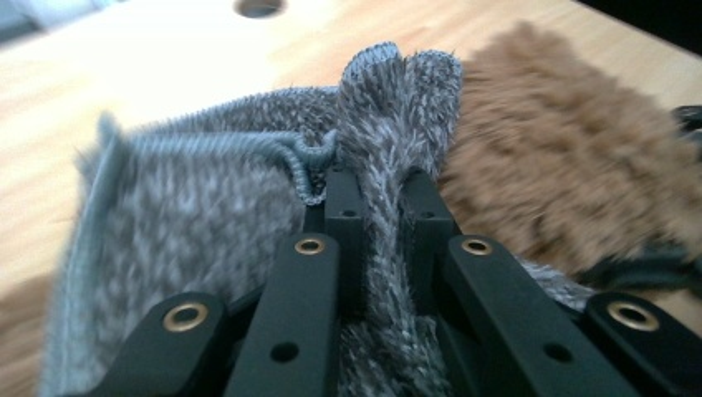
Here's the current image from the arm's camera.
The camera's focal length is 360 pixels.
<question>Looking at this photo, is the spot at (x=17, y=240) or the spot at (x=401, y=189) farther from where the picture was taken?
1: the spot at (x=17, y=240) 2: the spot at (x=401, y=189)</question>
<answer>1</answer>
<question>Give the 3D distance separating the spot at (x=17, y=240) and the spot at (x=58, y=260).
1: 302 mm 2: 69 mm 3: 33 mm 4: 145 mm</question>
<answer>3</answer>
<question>Is the spot at (x=58, y=260) farther from the camera than the spot at (x=58, y=138), or is it the other way around?
1: the spot at (x=58, y=260) 2: the spot at (x=58, y=138)</question>
<answer>2</answer>
<question>Distance between the spot at (x=285, y=148) and the spot at (x=255, y=154) please
Give it in millimetres.</question>
<answer>12 mm</answer>
<question>distance the spot at (x=401, y=189) and the spot at (x=411, y=354)
1: 86 mm 2: 42 mm</question>
<answer>2</answer>
<question>Which is further into the scene, the spot at (x=411, y=354) or the spot at (x=255, y=154)?
1: the spot at (x=255, y=154) 2: the spot at (x=411, y=354)</question>
<answer>1</answer>
<question>Estimate depth: the spot at (x=285, y=148).
1: 140 mm 2: 77 mm 3: 42 mm 4: 257 mm</question>
<answer>1</answer>
